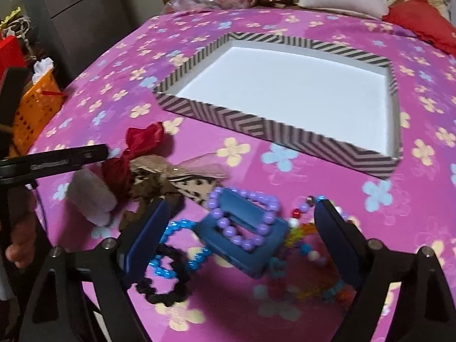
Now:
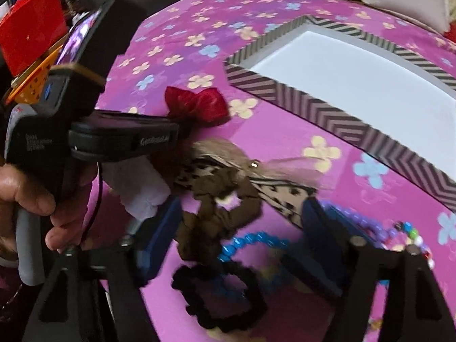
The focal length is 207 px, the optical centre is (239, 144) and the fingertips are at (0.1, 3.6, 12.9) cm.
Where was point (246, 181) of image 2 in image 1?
[166, 181]
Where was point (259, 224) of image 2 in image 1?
[182, 214]
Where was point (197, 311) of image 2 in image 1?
[144, 289]
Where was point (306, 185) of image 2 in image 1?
[209, 176]
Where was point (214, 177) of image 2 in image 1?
[143, 182]
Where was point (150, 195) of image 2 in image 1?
[103, 205]
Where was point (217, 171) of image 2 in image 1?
[144, 177]
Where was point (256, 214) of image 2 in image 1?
[177, 206]
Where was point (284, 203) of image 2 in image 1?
[192, 193]
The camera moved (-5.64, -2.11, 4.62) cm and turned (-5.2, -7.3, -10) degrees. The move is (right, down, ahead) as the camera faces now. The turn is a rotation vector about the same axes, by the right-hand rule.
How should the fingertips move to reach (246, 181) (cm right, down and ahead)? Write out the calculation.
Match in image 1: (166, 181)
Lens distortion: too large to triangulate
Depth ≈ 16.0 cm
Right of the camera = (x − centre x) × depth / focal length = (246 − 239) × 16.0 / 207 = 0.5 cm
Down from the camera = (y − centre y) × depth / focal length = (181 − 144) × 16.0 / 207 = 2.9 cm
From the fingertips = (right, down, depth) − fingertips = (0.5, 2.9, 16.0) − (0.1, 3.6, 12.9) = (0.4, -0.7, 3.1) cm
Between the fingers? no
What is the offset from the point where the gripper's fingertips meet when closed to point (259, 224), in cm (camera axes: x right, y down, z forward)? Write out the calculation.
Match in image 1: (182, 214)
Lens distortion: too large to triangulate
Depth ≈ 15.9 cm
Right of the camera ≈ 1.6 cm
Down from the camera ≈ 6.5 cm
From the fingertips = (right, down, depth) − fingertips = (1.6, 6.5, 15.9) − (0.1, 3.6, 12.9) = (1.5, 2.9, 3.0) cm
Between the fingers? no
